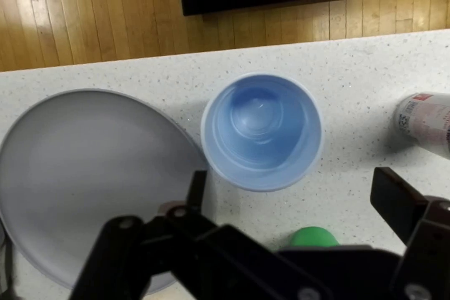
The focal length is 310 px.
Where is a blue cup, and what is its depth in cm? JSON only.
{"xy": [262, 125], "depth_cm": 34.8}
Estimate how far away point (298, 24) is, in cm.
114.1
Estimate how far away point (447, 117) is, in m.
0.251
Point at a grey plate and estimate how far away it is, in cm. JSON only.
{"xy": [99, 159], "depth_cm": 36.4}
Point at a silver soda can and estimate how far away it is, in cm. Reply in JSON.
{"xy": [446, 121], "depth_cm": 25.0}
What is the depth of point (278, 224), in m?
0.376
